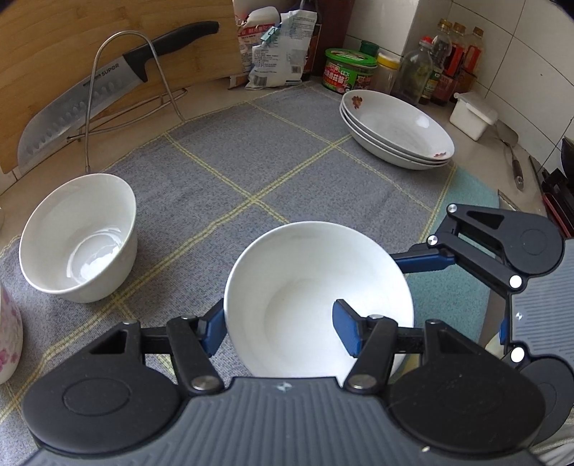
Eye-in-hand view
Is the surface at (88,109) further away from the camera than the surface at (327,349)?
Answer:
yes
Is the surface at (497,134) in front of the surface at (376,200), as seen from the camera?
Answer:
no
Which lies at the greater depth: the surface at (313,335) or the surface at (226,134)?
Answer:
Probably the surface at (226,134).
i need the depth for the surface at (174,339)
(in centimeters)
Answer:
It's 8.2 cm away.
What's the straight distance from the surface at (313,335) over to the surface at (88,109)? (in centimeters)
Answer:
My estimate is 31.7 cm.
